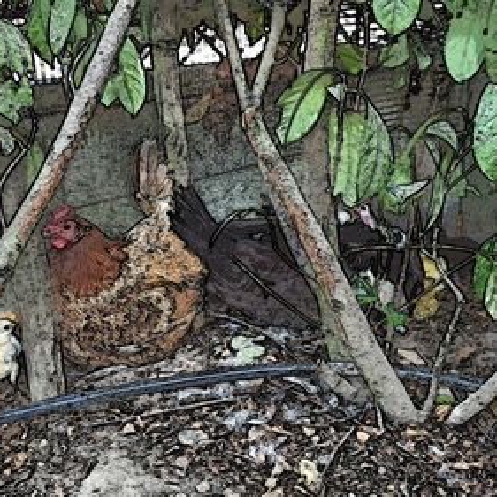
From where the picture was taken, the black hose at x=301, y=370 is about 2.40 m away.
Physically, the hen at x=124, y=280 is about 0.40 m in length.
